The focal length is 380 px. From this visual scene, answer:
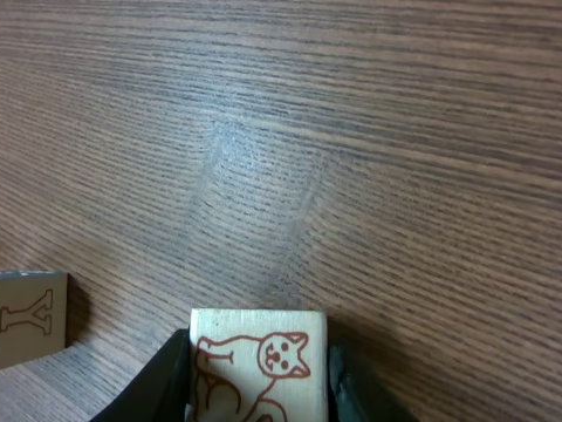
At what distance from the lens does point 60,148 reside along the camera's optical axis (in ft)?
0.501

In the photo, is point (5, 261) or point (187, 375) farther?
point (5, 261)

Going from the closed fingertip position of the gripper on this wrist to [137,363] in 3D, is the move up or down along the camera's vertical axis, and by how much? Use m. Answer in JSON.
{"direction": "down", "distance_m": 0.019}

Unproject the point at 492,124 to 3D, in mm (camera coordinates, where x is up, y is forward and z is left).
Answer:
(22, 99, -54)

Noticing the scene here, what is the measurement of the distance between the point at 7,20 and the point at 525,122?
0.217 m

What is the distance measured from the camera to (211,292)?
0.123 meters

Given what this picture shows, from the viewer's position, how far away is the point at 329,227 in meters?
0.111

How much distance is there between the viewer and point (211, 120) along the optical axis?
0.128 meters

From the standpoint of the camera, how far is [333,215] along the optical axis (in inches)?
4.38

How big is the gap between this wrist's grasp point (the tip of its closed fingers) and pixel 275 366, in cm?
1.1

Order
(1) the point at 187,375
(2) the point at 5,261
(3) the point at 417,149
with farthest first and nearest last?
(2) the point at 5,261 > (3) the point at 417,149 > (1) the point at 187,375

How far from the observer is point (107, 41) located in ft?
0.487

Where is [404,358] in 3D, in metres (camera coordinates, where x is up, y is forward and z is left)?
(-0.039, 0.102, -0.032)

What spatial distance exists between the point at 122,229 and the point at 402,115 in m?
0.103

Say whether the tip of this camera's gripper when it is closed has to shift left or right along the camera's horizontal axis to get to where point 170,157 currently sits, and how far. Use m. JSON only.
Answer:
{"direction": "left", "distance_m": 0.034}

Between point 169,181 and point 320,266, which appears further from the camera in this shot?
point 169,181

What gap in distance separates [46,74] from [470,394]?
0.635ft

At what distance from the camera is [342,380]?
75 millimetres

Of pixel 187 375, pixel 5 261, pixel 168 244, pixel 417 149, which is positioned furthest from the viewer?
pixel 5 261

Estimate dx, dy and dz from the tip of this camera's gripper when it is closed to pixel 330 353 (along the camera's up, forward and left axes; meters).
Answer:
(0.003, -0.011, -0.016)

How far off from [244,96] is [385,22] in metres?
0.048

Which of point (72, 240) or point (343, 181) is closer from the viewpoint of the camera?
point (343, 181)

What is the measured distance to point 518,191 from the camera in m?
0.096

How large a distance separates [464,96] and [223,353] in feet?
0.291

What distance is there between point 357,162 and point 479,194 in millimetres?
32

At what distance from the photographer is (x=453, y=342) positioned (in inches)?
3.86

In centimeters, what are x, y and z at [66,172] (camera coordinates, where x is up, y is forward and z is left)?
(1.6, 15.1, 8.8)
